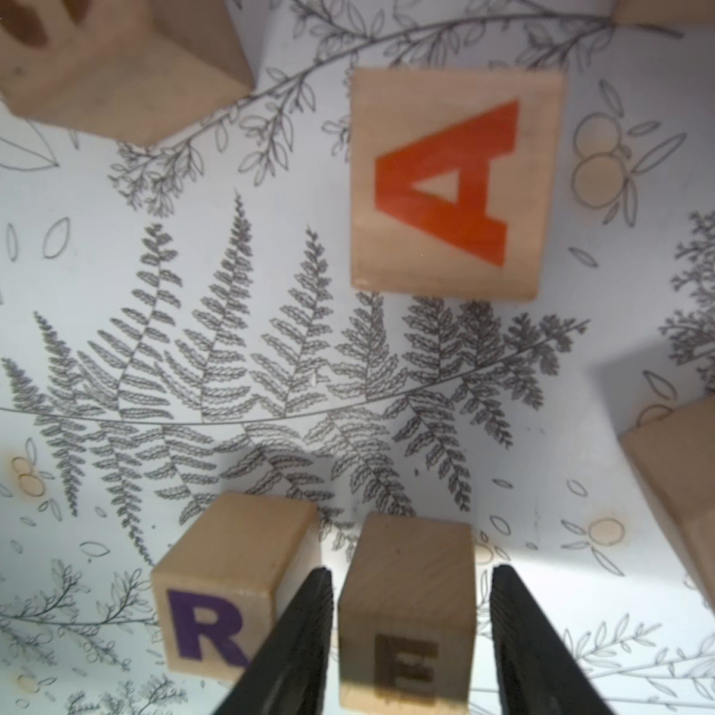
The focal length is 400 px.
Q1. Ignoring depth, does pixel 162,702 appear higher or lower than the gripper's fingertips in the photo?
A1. Pixel 162,702 is lower in the photo.

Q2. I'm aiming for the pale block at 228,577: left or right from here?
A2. To reach the pale block at 228,577, the hand has to go left.

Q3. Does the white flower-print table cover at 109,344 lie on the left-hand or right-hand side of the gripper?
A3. With respect to the fingers, the white flower-print table cover at 109,344 is located on the left.

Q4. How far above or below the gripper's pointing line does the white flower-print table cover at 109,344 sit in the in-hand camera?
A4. In the tool frame, the up-or-down offset from the tool line to the white flower-print table cover at 109,344 is 4.4 centimeters up.

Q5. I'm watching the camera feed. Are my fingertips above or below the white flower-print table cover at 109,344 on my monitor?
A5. In the 2D image, the fingertips are below the white flower-print table cover at 109,344.

